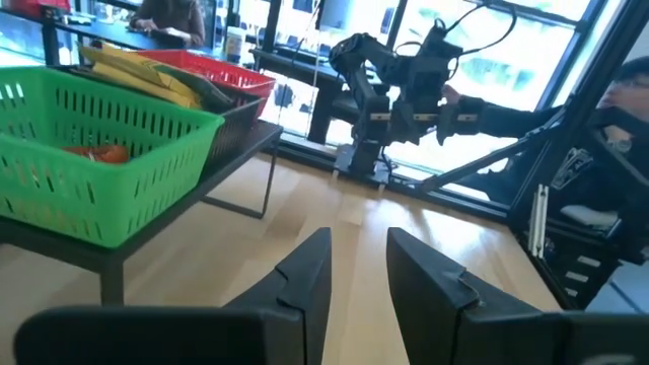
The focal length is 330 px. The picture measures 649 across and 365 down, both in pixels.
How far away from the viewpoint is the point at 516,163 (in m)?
0.751

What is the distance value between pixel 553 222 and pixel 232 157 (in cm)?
74.4

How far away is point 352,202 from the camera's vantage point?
0.651 m

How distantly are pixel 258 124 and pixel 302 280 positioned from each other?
38.7 cm

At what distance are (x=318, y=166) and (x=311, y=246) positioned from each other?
0.671 meters

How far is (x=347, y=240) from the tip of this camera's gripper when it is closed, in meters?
0.420

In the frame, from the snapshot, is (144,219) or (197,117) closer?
(144,219)

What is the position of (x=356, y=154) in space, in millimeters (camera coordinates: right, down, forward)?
(64, -69, 732)

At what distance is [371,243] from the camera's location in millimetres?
532

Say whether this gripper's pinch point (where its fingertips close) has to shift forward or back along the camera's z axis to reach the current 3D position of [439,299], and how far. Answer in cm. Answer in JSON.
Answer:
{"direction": "back", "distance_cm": 4.3}

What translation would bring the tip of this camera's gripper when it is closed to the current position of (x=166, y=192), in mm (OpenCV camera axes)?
(-111, -15, 95)

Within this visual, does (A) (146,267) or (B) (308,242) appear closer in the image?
(B) (308,242)

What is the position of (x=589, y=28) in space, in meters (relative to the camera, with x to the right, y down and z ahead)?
(2.130, -1.275, 2.640)

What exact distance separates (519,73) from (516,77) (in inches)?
1.55

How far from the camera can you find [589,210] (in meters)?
0.760

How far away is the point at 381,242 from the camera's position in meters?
0.543

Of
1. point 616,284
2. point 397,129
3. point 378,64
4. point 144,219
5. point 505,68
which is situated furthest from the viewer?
point 505,68

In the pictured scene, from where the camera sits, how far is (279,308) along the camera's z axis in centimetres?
5.7

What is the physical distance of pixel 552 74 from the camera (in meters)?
2.842

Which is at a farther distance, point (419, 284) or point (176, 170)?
point (176, 170)

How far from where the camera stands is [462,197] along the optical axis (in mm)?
773

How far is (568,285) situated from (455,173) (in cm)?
37.1

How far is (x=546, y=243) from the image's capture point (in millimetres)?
730

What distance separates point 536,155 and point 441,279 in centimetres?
74.7

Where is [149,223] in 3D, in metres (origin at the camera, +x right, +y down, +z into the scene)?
(-0.110, 0.023, 0.201)

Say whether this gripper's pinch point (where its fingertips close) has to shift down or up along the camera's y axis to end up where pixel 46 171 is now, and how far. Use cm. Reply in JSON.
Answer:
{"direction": "up", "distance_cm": 2.5}

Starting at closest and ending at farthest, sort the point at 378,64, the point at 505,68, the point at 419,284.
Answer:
1. the point at 419,284
2. the point at 378,64
3. the point at 505,68
